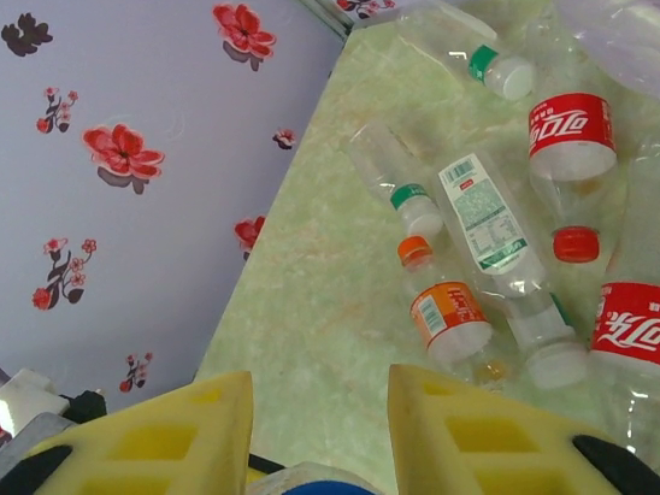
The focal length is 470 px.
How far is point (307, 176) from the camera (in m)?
0.706
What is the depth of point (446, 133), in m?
0.536
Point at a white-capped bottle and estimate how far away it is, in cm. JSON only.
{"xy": [451, 36], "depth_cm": 52.8}
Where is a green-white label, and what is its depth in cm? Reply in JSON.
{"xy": [483, 56], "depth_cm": 47.3}
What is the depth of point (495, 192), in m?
0.389
